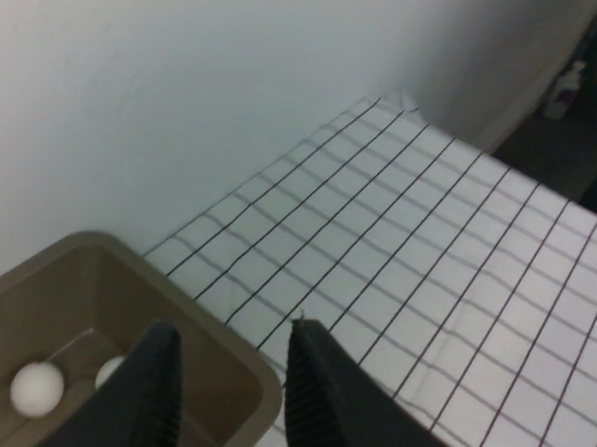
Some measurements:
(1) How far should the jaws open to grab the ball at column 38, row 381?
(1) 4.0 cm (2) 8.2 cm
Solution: (1) 4.0 cm
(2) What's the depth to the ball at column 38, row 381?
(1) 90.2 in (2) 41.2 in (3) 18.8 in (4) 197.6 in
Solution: (3) 18.8 in
